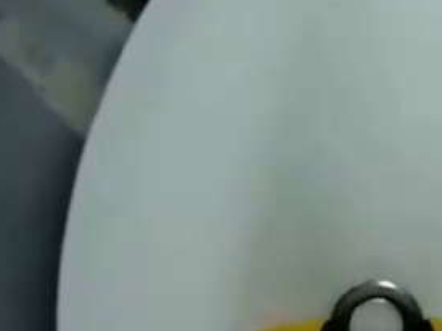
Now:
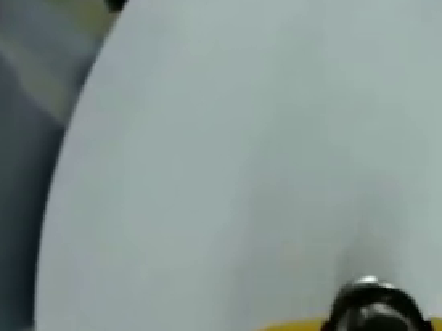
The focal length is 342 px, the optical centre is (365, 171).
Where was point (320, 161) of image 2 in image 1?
[440, 130]
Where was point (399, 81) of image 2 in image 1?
out of view
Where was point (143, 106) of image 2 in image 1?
[192, 84]
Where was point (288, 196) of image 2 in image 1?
[406, 177]
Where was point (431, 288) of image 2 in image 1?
out of view
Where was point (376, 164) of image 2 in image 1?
out of view
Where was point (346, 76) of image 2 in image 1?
out of view
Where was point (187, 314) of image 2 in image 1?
out of view
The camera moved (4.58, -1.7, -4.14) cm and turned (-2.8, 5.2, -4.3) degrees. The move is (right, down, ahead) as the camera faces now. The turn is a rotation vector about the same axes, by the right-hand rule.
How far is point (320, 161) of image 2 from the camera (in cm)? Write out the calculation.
In image 1: (440, 130)
Lens distortion: small
Without the rotation = (440, 130) rotated by (2.8, -5.2, 4.3) degrees = (412, 118)
Parallax in x = 412 - 320 = 92 px
Pixels from centre = 412 - 365 = 47 px
Depth = (focal length * move right - pixels from centre * move ahead) / parallax = (342 * 4.58 - 47 * (-4.14)) / 92 = (1566.36 - (-194.58)) / 92 = 1760.94 / 92 = 19.1 cm
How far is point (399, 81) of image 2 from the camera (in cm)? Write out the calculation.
In image 1: out of view, so can't triangulate
Depth ~ 20.7 cm
